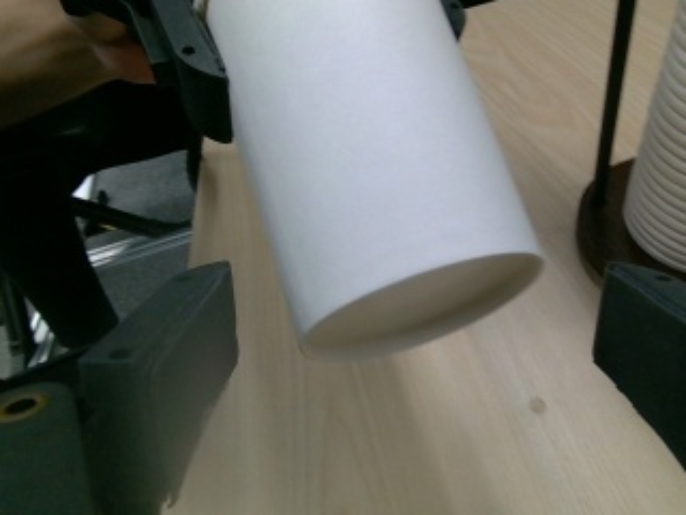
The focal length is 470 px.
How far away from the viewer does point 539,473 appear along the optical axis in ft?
0.517

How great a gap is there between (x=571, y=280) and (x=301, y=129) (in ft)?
0.559

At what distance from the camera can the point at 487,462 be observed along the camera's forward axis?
165mm

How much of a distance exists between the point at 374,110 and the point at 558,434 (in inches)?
5.61

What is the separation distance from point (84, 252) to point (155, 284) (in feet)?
2.660

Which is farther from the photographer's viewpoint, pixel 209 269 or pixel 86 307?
pixel 86 307

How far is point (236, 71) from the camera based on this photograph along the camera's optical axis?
10.4cm

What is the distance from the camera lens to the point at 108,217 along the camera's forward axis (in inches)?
50.77

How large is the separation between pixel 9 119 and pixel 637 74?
429 millimetres

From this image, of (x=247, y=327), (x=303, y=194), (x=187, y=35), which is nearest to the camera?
(x=303, y=194)

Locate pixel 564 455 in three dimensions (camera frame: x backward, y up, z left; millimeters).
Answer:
(-159, -70, -79)

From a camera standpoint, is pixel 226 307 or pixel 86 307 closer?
pixel 226 307

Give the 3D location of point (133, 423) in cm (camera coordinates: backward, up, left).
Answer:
(-6.6, -2.3, 2.9)

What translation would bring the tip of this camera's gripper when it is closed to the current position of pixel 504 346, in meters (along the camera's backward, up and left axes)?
(-0.083, -0.032, -0.053)

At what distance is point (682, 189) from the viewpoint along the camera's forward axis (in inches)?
6.45

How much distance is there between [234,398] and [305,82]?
0.161 metres

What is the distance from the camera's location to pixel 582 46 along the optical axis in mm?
356

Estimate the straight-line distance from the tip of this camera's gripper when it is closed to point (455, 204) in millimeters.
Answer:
34

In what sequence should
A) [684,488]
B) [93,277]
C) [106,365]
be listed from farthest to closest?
[93,277] > [684,488] > [106,365]

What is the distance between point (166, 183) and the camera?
1624 mm

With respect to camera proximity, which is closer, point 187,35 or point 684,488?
point 187,35

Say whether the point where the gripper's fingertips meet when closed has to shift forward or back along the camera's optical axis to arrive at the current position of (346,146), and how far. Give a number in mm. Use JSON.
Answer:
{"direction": "back", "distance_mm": 28}

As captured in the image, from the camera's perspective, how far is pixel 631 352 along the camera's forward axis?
84 mm

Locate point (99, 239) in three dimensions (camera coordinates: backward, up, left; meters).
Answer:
(-1.439, 0.055, 0.724)

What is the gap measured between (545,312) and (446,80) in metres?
0.143

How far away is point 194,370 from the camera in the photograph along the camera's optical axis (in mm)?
79

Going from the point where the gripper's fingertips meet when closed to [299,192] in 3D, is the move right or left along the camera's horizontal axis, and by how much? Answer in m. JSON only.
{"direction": "left", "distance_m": 0.025}
